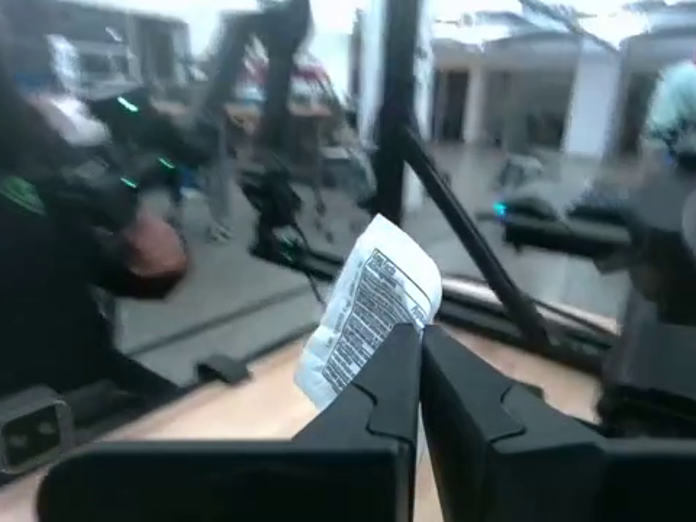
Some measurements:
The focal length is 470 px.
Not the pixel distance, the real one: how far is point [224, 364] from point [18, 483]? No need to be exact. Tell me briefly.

Around 0.19m, point to point.

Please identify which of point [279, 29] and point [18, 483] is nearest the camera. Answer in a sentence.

That's point [18, 483].

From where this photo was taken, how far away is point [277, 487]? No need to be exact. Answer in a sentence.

I'd estimate 0.04m.

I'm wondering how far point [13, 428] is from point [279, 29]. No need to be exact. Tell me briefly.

Somewhere around 0.61m.

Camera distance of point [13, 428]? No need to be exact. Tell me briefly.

0.33m.

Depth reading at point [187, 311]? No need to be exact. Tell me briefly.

Roughly 2.35m from the viewpoint.

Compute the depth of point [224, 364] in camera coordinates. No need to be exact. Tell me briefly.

0.48m, roughly.

